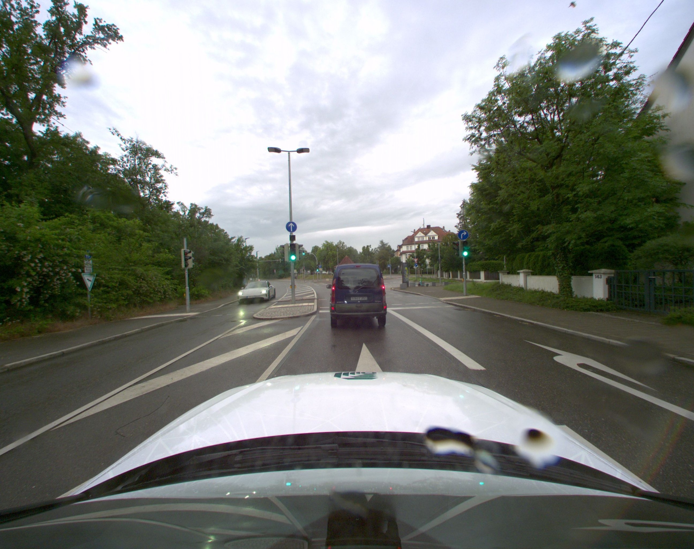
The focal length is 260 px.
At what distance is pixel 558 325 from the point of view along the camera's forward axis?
6.61 m

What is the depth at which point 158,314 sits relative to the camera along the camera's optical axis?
13524mm

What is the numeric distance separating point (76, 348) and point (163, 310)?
957 cm

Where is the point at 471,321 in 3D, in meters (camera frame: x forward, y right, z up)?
(7.88, 3.64, -1.46)

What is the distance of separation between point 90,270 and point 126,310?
2.84 metres

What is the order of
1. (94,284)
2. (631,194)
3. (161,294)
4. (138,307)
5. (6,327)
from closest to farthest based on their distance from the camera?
(631,194) < (6,327) < (94,284) < (138,307) < (161,294)

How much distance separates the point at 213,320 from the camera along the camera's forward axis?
10.2 m

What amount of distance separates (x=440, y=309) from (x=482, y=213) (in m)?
8.59

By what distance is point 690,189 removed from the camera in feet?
38.6

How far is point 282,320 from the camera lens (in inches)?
357

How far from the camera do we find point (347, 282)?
7.12m

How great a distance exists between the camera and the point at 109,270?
13.0m

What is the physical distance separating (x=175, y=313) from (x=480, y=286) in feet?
61.5

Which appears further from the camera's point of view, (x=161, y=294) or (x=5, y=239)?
(x=161, y=294)

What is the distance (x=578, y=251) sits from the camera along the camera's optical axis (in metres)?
9.78

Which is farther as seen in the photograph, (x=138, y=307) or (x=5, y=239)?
(x=138, y=307)

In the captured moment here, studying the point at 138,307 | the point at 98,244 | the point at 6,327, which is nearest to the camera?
the point at 6,327

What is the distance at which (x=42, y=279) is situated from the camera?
894cm

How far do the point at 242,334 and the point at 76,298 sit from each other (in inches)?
354

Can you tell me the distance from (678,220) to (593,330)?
12419 mm

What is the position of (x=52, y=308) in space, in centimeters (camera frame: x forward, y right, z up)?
(975, -1124, -133)

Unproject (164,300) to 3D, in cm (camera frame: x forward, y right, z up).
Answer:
(1627, -1176, -172)

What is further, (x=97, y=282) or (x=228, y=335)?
(x=97, y=282)
